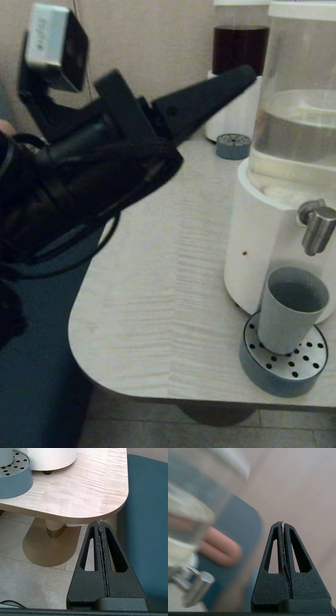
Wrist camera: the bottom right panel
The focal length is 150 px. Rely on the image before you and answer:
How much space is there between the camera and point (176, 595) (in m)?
0.282

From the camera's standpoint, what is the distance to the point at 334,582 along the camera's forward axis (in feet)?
3.193

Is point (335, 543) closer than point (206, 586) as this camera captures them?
No

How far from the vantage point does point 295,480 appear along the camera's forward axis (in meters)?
0.976

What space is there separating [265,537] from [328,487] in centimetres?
53.0

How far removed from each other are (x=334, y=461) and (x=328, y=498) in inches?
9.23

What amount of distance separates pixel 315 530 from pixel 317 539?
0.063 metres

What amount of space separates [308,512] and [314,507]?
4.5 centimetres

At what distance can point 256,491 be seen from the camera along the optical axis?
1.030m

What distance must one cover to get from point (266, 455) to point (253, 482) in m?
0.199

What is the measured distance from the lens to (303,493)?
0.976 meters

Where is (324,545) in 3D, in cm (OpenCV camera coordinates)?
(48.8, 8.9, 97.1)

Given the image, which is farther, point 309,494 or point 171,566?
point 309,494

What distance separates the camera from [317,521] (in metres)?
0.970

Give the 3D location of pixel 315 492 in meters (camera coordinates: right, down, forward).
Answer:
(0.421, -0.259, 0.959)

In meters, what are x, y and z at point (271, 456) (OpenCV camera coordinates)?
(0.132, -0.500, 0.988)

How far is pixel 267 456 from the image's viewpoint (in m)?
0.994

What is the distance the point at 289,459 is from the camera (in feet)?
3.173

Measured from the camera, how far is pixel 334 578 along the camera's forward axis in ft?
3.184

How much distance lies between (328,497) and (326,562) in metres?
0.438
